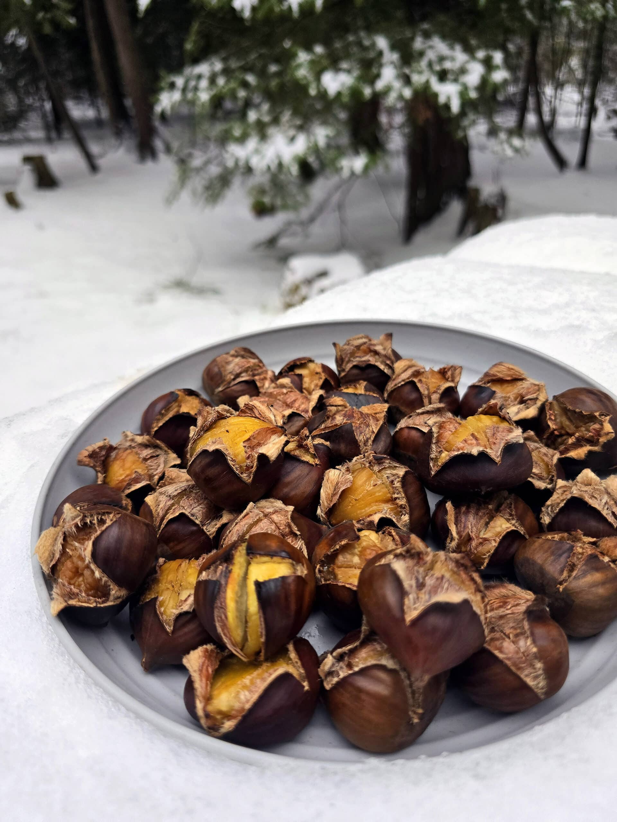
What's the overall length of the split chestnut shell at x=253, y=693?
Answer:
Around 3.2 cm
Is the yellow chestnut flesh at x=249, y=596's width under 3 cm? Reply YES or NO.
Answer:
YES
Taking depth into account, what's the distance between the yellow chestnut flesh at x=249, y=596 and the cracked chestnut skin at x=275, y=704?
Answer:
Around 2.6 cm
